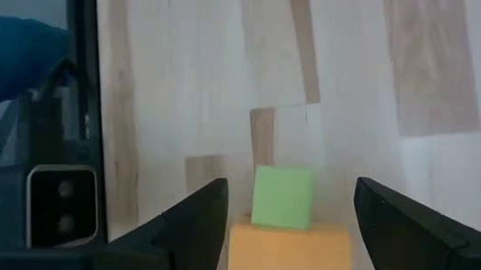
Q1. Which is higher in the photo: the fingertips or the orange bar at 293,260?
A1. The fingertips.

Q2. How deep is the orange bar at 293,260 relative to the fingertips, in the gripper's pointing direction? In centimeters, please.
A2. Approximately 1.6 cm.

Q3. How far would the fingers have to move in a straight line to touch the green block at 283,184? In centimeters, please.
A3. Approximately 3.4 cm.

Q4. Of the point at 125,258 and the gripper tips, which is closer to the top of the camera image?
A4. The gripper tips.

